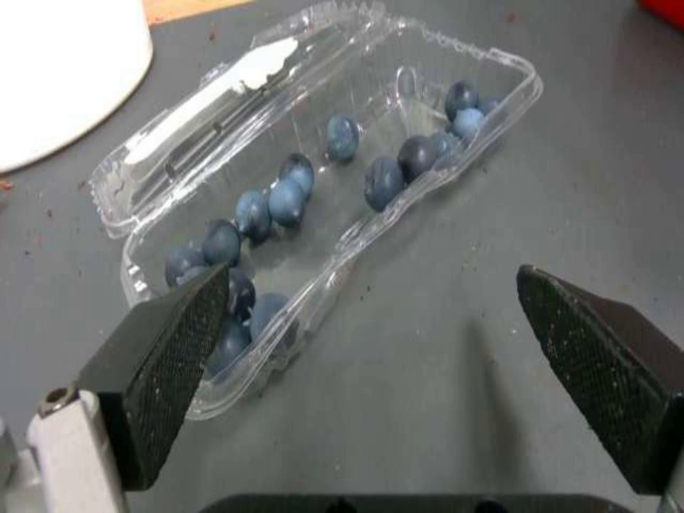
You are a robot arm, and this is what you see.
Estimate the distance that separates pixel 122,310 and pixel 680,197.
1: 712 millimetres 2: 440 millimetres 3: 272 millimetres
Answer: 3: 272 millimetres
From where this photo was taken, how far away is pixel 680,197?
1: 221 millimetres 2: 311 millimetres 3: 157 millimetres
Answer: 3: 157 millimetres
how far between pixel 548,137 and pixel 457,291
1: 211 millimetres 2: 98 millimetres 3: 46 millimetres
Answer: 2: 98 millimetres
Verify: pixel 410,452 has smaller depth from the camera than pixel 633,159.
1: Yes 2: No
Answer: 1: Yes
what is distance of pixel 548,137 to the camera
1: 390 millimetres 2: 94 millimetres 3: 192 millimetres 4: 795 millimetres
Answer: 3: 192 millimetres
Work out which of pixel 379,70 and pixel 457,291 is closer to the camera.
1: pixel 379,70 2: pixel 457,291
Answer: 2: pixel 457,291
